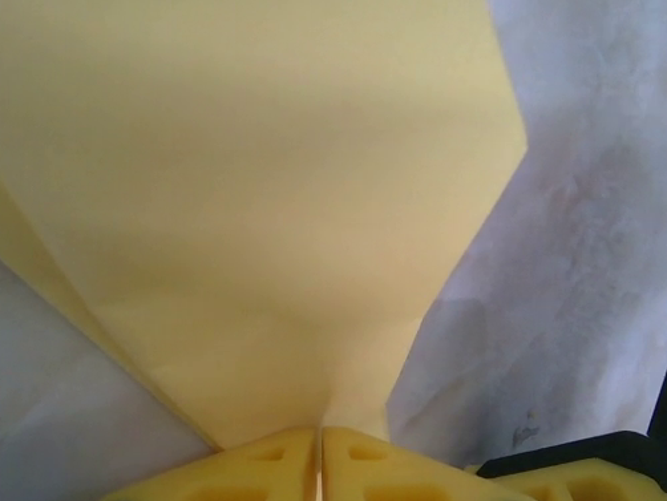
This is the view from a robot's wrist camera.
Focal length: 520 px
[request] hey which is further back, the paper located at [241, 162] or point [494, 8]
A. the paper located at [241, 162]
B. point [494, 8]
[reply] B. point [494, 8]
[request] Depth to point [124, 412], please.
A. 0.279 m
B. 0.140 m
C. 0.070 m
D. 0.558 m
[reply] C. 0.070 m
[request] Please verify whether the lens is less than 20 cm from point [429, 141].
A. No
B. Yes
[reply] B. Yes
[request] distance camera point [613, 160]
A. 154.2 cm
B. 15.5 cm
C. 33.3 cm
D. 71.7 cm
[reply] B. 15.5 cm
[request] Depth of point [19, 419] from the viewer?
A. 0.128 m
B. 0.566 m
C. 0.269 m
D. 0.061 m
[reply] D. 0.061 m
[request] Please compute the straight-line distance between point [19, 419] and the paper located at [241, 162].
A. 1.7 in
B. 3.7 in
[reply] A. 1.7 in
